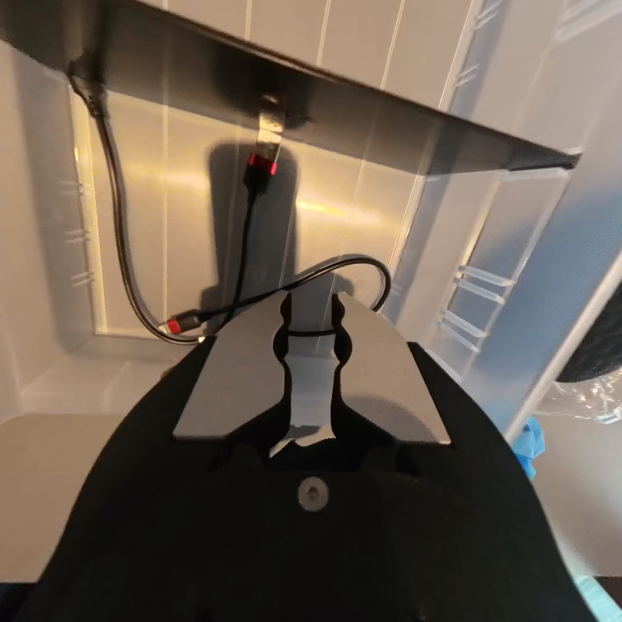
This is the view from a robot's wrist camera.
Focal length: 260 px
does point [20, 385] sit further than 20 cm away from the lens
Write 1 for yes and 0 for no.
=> 0
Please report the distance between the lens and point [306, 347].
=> around 19.0 cm
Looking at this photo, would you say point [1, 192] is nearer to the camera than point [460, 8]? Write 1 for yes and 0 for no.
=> 1
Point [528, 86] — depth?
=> around 10.4 cm
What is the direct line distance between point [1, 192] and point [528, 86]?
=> around 20.9 cm
